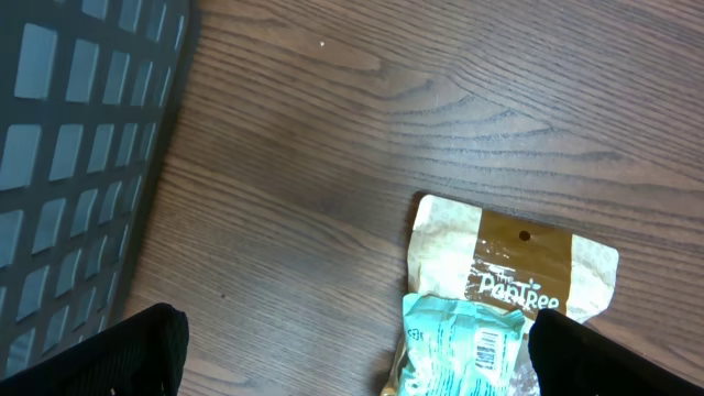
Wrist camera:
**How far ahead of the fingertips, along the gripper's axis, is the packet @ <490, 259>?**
13.0cm along the approach axis.

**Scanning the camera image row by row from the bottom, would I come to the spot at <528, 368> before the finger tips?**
Yes.

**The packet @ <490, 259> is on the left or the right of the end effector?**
Right!

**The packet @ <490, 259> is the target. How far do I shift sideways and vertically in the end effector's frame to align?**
Shift 9.3cm to the right and 7.1cm down.

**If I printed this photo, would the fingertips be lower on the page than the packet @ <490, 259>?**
Yes.

